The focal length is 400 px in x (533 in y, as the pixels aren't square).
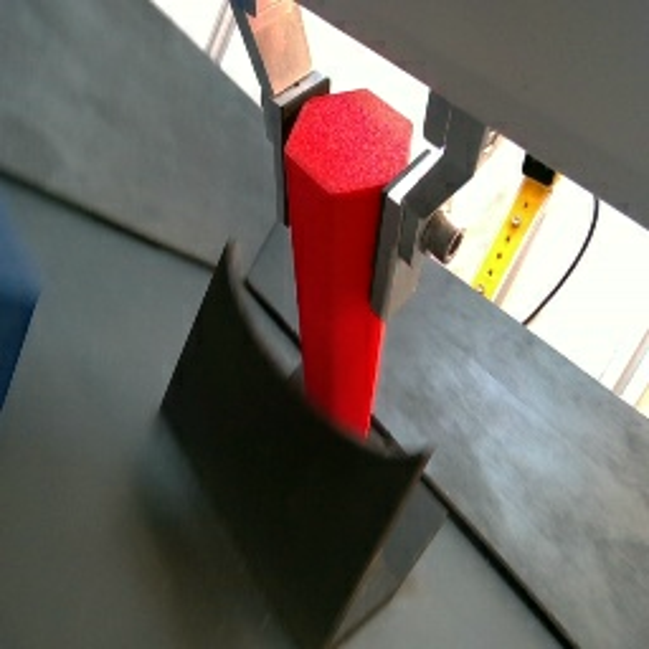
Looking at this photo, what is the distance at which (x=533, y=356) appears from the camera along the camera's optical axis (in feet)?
1.373

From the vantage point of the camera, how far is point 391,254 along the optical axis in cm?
11.7

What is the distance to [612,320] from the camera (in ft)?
1.579

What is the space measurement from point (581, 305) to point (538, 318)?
0.164 ft

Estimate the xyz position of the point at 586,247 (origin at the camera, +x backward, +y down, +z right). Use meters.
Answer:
(-0.475, -0.073, 0.327)

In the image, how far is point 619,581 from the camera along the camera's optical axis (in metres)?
0.297

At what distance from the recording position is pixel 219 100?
490 millimetres

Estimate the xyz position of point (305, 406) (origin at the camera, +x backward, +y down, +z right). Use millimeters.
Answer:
(-155, 23, -4)

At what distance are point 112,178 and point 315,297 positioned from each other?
30.5cm

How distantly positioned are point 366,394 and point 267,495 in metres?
0.053

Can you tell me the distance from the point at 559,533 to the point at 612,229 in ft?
1.087

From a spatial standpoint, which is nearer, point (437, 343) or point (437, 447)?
point (437, 447)

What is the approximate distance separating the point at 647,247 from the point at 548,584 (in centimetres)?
35.7

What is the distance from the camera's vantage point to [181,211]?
423 mm

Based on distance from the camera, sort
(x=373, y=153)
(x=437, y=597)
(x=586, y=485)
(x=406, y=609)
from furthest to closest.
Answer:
(x=586, y=485) → (x=437, y=597) → (x=406, y=609) → (x=373, y=153)

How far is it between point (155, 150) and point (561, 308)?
1.671ft

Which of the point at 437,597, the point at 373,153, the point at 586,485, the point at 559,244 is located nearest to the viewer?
the point at 373,153

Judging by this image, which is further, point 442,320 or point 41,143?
point 442,320

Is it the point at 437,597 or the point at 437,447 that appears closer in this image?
the point at 437,597

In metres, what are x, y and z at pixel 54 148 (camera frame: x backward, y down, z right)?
(-0.321, -0.110, -0.214)

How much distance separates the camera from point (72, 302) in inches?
8.98

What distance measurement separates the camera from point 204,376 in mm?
189

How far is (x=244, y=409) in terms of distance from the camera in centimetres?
17.3
